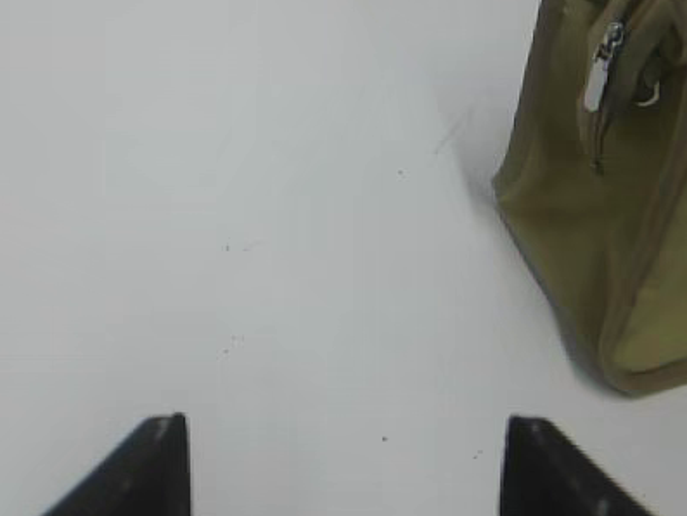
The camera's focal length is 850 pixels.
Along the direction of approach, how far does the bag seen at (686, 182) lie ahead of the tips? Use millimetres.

about 220 millimetres

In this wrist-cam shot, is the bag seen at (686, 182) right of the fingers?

yes

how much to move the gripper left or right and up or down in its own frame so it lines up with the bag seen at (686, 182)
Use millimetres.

right: 136 millimetres / down: 22 millimetres

